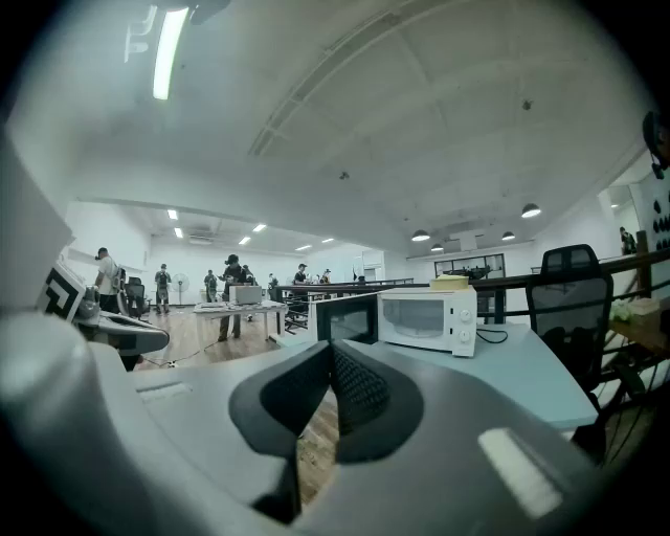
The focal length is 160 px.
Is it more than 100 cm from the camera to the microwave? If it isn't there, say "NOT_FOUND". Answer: no
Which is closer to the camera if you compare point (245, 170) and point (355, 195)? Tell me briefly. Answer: Of point (245, 170) and point (355, 195), the lower depth value goes to point (245, 170).
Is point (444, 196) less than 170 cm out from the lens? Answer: no
